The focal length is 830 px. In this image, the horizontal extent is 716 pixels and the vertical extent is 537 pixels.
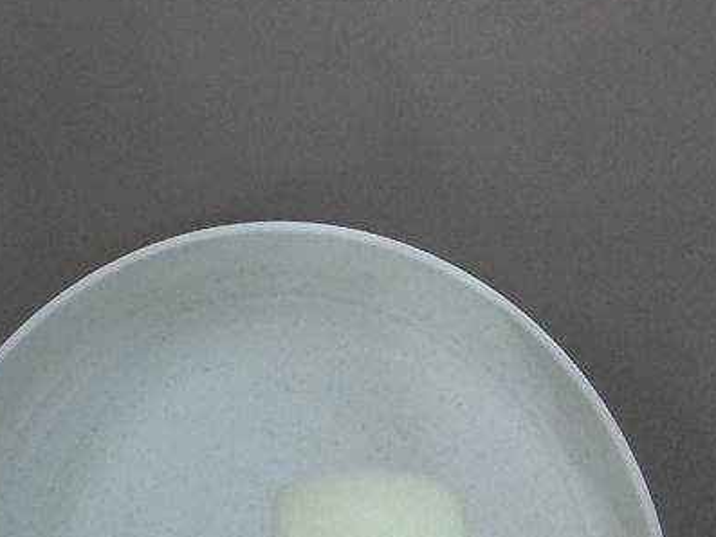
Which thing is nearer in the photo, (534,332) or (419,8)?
(534,332)

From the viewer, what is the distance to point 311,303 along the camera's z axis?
9.56 inches

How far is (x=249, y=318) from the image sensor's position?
0.800 feet

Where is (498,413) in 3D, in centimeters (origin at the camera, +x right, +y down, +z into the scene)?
(4.0, 4.1, 24.5)

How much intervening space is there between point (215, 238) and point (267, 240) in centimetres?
1.4

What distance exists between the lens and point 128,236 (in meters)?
0.254

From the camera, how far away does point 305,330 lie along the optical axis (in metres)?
0.245

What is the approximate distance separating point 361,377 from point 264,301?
0.118 ft

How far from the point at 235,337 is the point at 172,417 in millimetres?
30

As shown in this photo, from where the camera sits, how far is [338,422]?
24.6 centimetres

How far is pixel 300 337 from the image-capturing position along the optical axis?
0.246 meters

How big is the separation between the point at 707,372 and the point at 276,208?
0.135 meters

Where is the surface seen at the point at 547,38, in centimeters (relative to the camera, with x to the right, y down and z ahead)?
(6.0, -7.3, 26.3)

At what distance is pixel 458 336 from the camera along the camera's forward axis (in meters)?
0.242

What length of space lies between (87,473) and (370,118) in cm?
13.6

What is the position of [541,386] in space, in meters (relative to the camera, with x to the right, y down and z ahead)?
(0.051, 0.032, 0.239)

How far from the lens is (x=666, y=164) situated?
26.0 cm

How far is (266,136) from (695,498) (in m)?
0.163

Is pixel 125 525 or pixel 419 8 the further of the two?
pixel 419 8

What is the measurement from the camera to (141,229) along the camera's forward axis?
254mm
